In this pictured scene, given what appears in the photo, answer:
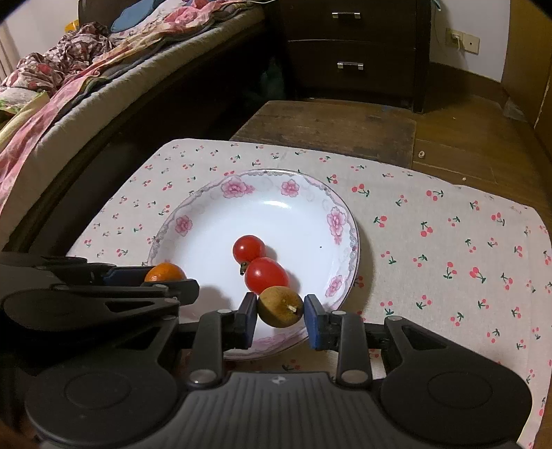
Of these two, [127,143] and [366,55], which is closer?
[127,143]

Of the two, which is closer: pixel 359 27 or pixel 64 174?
pixel 64 174

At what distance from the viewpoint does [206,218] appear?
264mm

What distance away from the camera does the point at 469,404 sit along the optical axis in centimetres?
3.5

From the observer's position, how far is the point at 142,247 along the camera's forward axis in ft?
0.90

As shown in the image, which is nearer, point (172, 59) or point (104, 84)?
point (104, 84)

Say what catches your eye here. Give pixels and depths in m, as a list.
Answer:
- low wooden bench (328, 127): 0.374 m
- dark drawer chest (352, 50): 0.721 m
- small brown fruit (280, 306): 0.136 m
- bed (85, 85): 0.312 m

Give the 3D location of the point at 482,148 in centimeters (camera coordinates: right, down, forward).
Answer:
(70.5, -27.4, 65.4)

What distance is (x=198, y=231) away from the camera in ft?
0.85

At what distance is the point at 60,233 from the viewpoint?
29.8 centimetres

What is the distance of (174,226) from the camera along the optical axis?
0.812ft

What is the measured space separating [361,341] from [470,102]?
1307mm

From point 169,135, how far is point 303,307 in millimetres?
490

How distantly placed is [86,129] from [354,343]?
460mm

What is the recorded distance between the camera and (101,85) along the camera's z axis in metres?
0.33

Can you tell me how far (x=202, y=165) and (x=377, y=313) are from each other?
0.29m

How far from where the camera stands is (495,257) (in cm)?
18.3

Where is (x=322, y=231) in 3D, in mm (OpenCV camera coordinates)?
(42, 6, 230)
